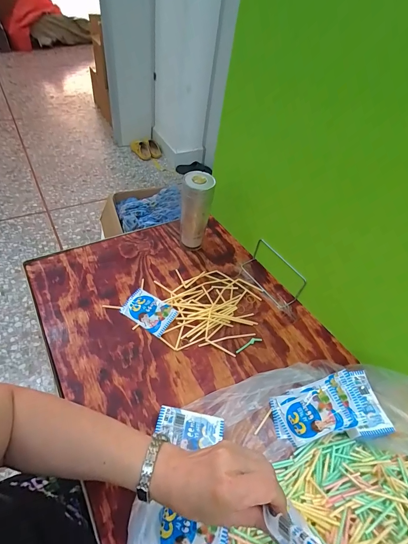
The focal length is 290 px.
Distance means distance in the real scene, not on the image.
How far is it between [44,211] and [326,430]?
5.642 ft

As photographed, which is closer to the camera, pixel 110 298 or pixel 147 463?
pixel 147 463

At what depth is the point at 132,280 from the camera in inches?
25.71

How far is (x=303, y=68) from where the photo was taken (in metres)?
0.500

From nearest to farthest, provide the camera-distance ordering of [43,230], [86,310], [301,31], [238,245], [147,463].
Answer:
[147,463] → [301,31] → [86,310] → [238,245] → [43,230]

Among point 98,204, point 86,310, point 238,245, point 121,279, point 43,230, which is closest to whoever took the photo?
point 86,310

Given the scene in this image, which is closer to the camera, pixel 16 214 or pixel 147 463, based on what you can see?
pixel 147 463

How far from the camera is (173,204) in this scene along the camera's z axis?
1.122 metres

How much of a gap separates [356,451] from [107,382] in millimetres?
426

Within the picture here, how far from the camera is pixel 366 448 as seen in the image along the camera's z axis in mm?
468

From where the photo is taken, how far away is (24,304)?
126.8cm

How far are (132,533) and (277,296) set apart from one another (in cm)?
49.4

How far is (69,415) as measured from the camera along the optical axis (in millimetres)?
310

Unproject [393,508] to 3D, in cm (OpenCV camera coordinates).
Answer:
(25.7, 32.0, 39.2)

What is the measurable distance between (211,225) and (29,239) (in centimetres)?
117.4

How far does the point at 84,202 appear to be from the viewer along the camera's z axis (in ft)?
5.691

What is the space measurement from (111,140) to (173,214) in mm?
1403

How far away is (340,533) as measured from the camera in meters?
0.372

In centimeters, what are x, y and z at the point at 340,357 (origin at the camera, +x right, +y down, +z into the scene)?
(28.4, 17.8, 60.3)

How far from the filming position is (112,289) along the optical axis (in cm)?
63.4

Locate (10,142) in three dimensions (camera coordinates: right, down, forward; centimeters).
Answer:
(-137.3, -91.9, 204.8)

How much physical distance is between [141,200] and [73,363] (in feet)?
2.476

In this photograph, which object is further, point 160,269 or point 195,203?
point 160,269
